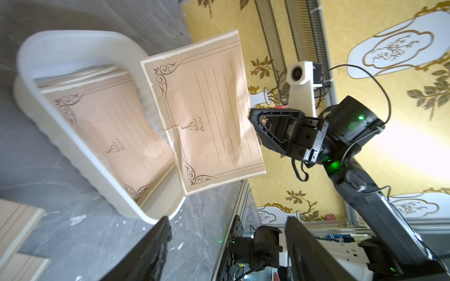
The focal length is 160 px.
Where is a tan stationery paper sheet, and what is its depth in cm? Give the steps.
Location: (196, 75)
Opposite edges: (164, 128), (249, 102)
Apparent span = sqrt((249 - 164)^2 + (128 - 102)^2) = 89 px
Physical span ≈ 11.3 cm
Depth = focal length * physical span / apparent span = 160 * 11.3 / 89 = 20.3 cm
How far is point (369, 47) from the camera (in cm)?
48.6
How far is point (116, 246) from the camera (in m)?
0.213
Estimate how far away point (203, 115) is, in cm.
20.3
